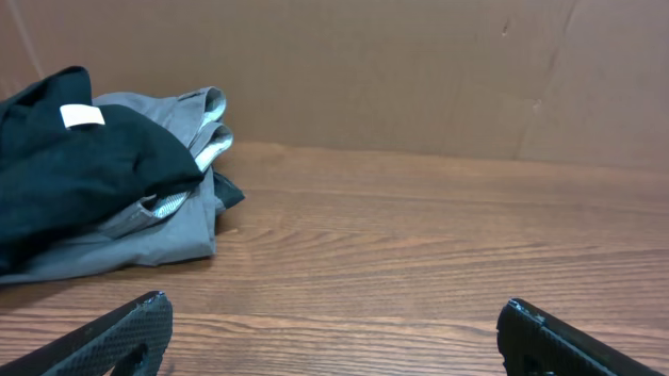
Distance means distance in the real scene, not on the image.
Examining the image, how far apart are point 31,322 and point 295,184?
0.309m

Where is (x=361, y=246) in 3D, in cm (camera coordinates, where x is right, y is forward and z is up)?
(3.0, 38.7, -6.6)

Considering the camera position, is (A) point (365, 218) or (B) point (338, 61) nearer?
(A) point (365, 218)

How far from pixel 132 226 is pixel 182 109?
187 mm

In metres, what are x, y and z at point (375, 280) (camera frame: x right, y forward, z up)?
(0.041, 0.344, -0.092)

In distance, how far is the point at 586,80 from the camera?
0.573 m

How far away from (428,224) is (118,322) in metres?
0.398

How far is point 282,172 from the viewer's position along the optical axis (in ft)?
1.723

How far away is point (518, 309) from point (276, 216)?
1.174ft

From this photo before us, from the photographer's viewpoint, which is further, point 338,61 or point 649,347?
point 338,61

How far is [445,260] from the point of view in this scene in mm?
378

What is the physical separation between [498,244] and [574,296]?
0.092m

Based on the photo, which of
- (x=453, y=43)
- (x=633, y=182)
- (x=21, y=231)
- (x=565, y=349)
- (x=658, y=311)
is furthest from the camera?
(x=633, y=182)

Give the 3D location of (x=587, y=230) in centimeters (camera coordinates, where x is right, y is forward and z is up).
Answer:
(33.7, 45.3, -5.7)

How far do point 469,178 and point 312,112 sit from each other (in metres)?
0.280

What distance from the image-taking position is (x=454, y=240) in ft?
1.348

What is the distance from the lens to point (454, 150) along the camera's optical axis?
63.1cm

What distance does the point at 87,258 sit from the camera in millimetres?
297

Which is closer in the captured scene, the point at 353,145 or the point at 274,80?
the point at 274,80

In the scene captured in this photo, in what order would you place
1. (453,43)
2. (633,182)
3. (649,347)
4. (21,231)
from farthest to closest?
(633,182) > (453,43) > (649,347) > (21,231)

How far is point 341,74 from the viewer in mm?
556

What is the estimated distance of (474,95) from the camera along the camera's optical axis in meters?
0.580

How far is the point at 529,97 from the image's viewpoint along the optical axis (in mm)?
585
